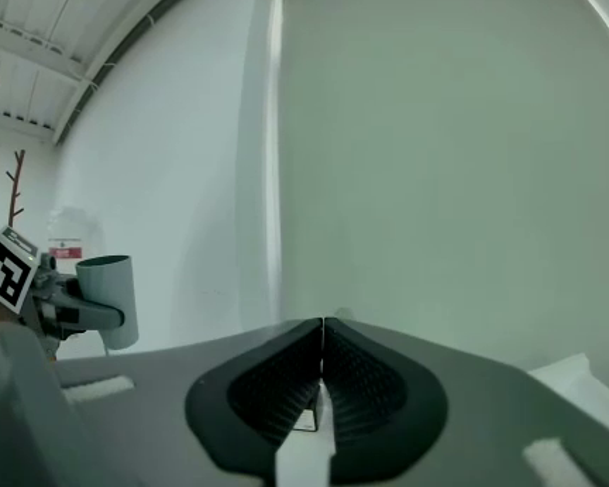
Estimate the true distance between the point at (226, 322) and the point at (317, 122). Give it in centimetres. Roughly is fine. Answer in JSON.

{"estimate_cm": 61}

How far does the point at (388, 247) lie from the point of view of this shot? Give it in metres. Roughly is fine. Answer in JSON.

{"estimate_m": 0.49}

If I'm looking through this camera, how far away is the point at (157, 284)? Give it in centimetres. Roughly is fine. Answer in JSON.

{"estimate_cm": 67}

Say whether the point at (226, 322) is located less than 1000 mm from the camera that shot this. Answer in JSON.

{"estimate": true}

